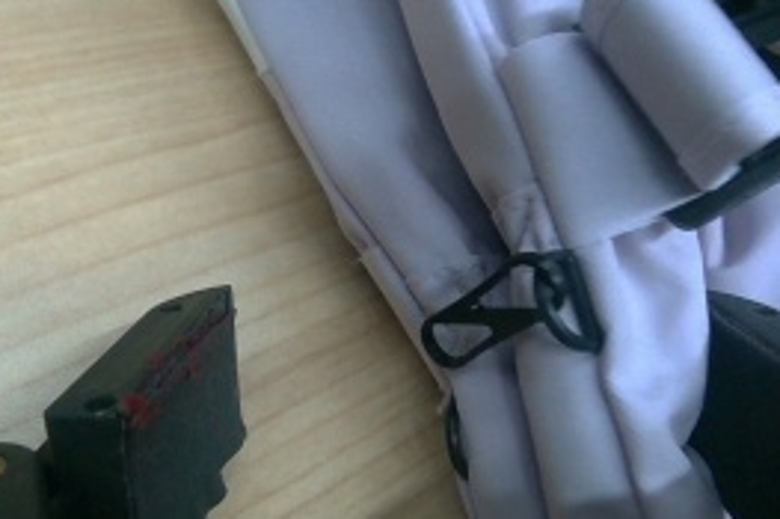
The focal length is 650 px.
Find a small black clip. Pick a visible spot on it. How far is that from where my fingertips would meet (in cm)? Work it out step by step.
Where the fingertips would meet: pixel (452, 354), depth ~ 11.4 cm
Small black clip: pixel (556, 271), depth ~ 8.4 cm
Ahead = object depth - fingertip depth = 8.4 - 11.4 = -3.0 cm
Right of the fingertips ~ 1.1 cm
Down from the fingertips ~ -1.3 cm
Distance = sqrt(ahead**2 + right**2 + down**2) = sqrt((-3.0)**2 + 1.1**2 + (-1.3)**2) = 3.4 cm
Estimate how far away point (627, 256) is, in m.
0.086
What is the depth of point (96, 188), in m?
0.114
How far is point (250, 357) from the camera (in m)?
0.109
